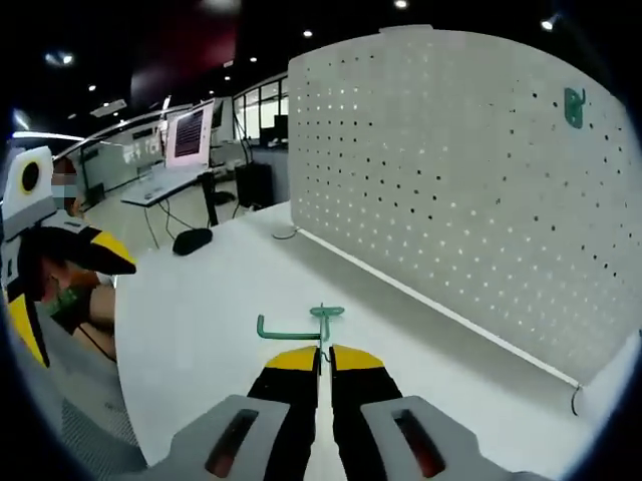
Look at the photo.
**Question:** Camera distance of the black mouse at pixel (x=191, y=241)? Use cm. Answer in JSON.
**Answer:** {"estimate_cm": 39.2}

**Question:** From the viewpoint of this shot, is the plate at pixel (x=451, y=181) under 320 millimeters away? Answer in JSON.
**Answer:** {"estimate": true}

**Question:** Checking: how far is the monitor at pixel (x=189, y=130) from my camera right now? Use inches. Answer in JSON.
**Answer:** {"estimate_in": 22.0}

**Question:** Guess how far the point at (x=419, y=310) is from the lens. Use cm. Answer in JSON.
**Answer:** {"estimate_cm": 27.7}

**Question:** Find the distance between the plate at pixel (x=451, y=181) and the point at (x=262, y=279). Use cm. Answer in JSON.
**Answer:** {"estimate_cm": 30.6}

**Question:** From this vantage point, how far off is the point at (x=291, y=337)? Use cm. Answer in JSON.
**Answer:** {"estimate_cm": 24.2}

